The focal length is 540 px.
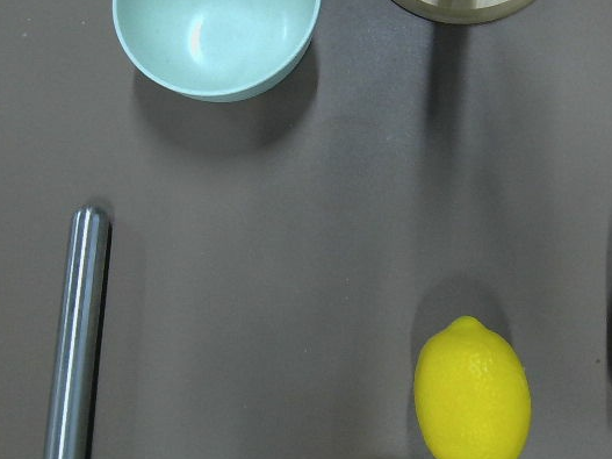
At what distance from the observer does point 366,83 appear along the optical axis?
37.9cm

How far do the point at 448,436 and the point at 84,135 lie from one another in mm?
318

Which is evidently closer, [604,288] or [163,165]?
[604,288]

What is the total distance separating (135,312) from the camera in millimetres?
374

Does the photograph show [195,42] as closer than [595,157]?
No

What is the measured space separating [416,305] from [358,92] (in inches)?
6.04

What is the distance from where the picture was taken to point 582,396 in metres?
0.34

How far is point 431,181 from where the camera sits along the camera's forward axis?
1.193ft

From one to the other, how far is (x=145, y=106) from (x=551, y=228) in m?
0.30

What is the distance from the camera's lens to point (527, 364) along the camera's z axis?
1.119ft

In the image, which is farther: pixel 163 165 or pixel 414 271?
pixel 163 165

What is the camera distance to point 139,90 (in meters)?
0.40

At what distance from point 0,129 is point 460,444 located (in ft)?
1.25

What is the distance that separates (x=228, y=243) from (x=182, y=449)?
13.8 cm

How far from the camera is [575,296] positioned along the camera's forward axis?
34.3cm

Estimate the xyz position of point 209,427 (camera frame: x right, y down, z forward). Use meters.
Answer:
(-0.063, 0.130, 0.358)

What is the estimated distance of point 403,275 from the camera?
14.06 inches

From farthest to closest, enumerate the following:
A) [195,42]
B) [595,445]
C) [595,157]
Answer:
[195,42] > [595,157] > [595,445]

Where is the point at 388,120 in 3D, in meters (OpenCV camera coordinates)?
(0.058, -0.076, 0.373)

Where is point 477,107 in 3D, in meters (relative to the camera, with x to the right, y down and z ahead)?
(0.119, -0.085, 0.367)

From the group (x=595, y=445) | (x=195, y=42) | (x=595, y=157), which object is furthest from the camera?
(x=195, y=42)

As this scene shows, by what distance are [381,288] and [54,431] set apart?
22.8 centimetres

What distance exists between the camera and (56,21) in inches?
16.26
